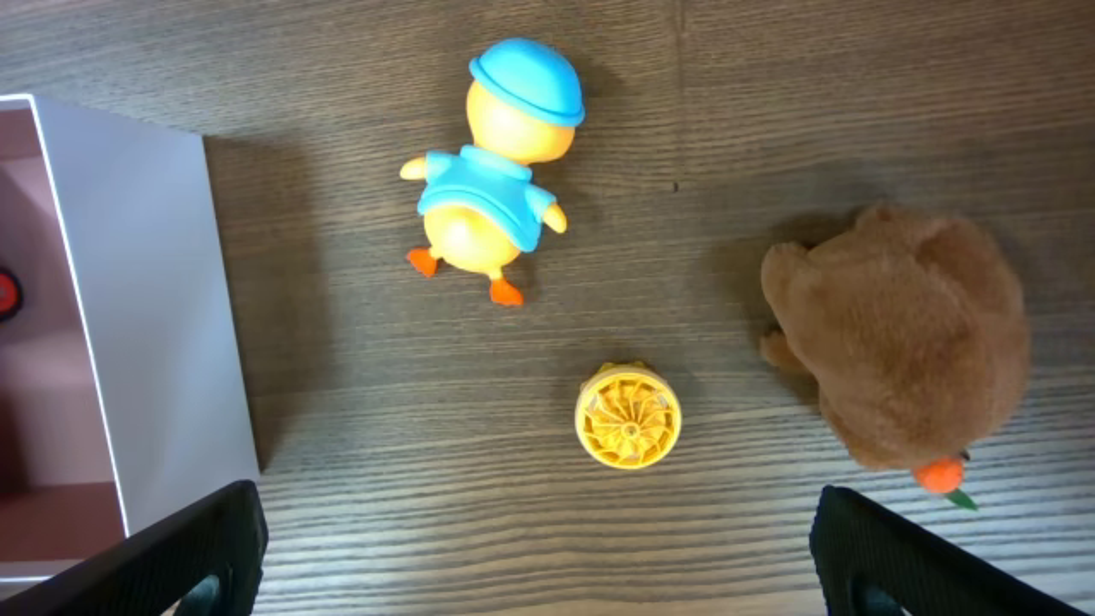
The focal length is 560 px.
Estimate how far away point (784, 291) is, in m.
0.243
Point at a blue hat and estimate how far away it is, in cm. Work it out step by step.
Pixel: (522, 71)
Edges: (485, 51), (582, 104)
Size in the image = √((582 − 485)² + (104 − 51)²) = 111 px
Actual size ≈ 4.7 cm
Distance from the camera = focal length × actual size ÷ size in the image = 560 × 4.7 ÷ 111 = 23.7 cm
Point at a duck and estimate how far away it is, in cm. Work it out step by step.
Pixel: (485, 207)
Edges: (447, 260), (565, 60)
Size in the image = √((565 − 447)² + (260 − 60)²) = 232 px
Actual size ≈ 10.0 cm
Distance from the camera = focal length × actual size ÷ size in the image = 560 × 10.0 ÷ 232 = 24.1 cm
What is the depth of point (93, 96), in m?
0.289
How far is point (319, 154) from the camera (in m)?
0.285
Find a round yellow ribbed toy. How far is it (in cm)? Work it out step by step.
Pixel: (628, 408)
Edges: (575, 415), (680, 415)
Size in the image = 680 − 575 = 105 px
Actual size ≈ 5.0 cm
Distance from the camera = focal length × actual size ÷ size in the image = 560 × 5.0 ÷ 105 = 26.7 cm
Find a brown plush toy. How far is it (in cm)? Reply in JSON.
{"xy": [895, 300], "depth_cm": 20.1}
